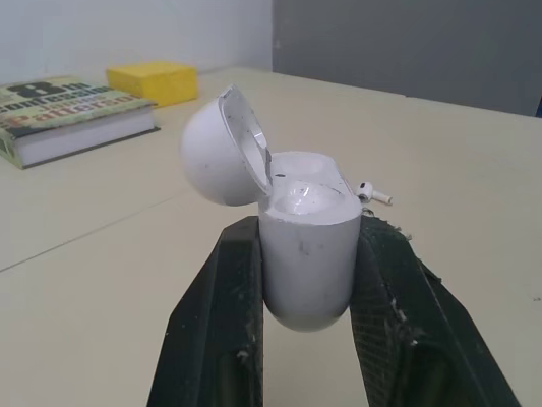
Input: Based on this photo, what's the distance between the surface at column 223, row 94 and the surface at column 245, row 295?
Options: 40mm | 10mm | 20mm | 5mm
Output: 40mm
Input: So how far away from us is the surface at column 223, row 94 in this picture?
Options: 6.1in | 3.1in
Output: 3.1in
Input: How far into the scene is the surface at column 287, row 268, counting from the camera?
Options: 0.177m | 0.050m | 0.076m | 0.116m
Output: 0.076m
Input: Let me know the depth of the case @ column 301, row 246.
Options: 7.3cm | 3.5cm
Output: 7.3cm
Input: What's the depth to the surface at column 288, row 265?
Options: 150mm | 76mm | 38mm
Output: 76mm
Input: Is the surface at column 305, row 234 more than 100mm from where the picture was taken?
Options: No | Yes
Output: No
